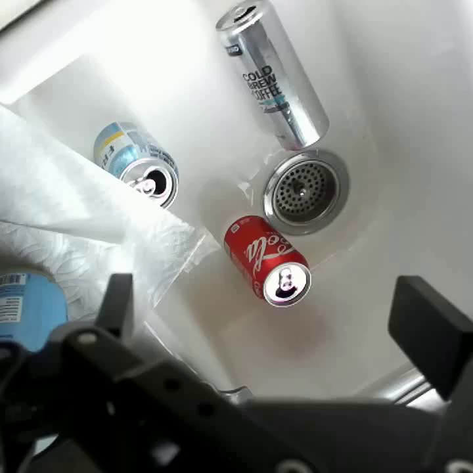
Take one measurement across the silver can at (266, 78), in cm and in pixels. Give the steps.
True span ≈ 5.8 cm
Endpoints: (247, 88), (299, 62)
Span in the image = √((299 - 247)² + (88 - 62)²) = 58 px
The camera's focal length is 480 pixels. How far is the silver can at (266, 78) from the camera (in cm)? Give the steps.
Depth = focal length × true span / span in the image = 480 × 5.8 / 58 = 48.0 cm
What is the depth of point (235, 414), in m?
0.08
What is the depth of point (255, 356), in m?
0.65
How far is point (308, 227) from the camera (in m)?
0.64
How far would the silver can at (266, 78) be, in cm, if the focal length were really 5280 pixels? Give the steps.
Depth = focal length × true span / span in the image = 5280 × 5.8 / 58 = 528.0 cm
